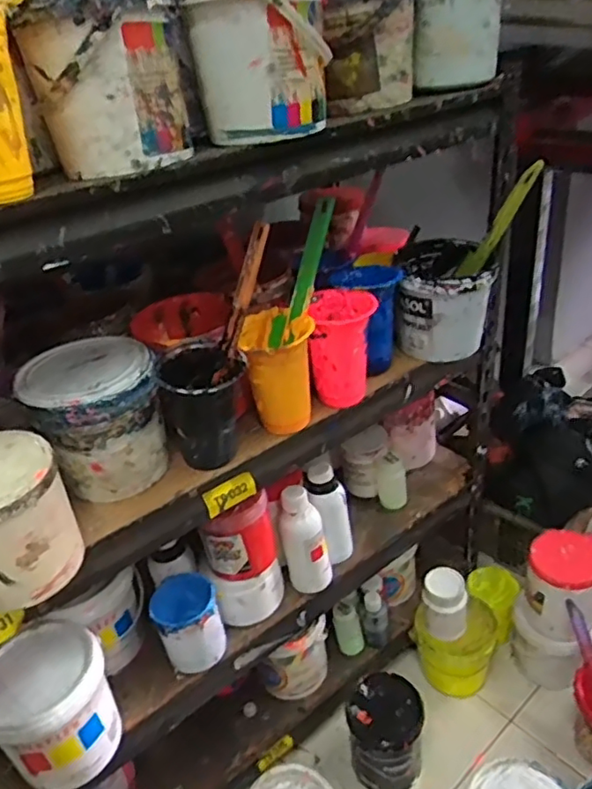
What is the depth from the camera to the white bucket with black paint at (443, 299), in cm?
80.7
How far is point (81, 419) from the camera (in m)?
0.567
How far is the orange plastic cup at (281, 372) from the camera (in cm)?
66.9
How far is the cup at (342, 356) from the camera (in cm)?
71.5
